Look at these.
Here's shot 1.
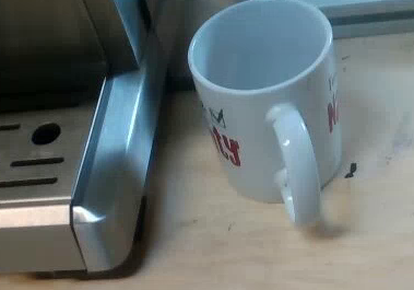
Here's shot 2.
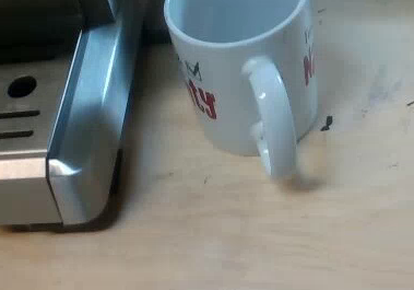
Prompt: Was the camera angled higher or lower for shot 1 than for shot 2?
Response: Higher

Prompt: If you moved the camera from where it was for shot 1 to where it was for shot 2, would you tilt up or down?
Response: Down

